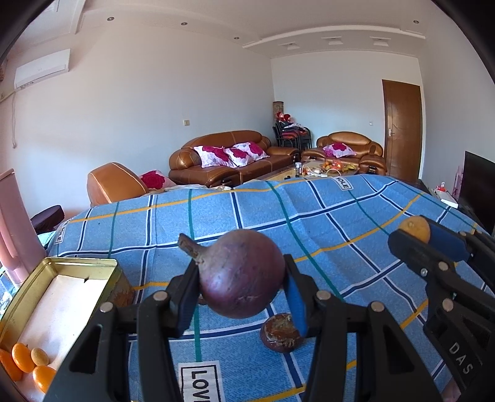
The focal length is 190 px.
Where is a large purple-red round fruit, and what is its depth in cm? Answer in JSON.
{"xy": [243, 267], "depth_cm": 8.5}
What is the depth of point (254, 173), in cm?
242.1
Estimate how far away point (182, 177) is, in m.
2.229
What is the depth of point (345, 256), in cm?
23.5
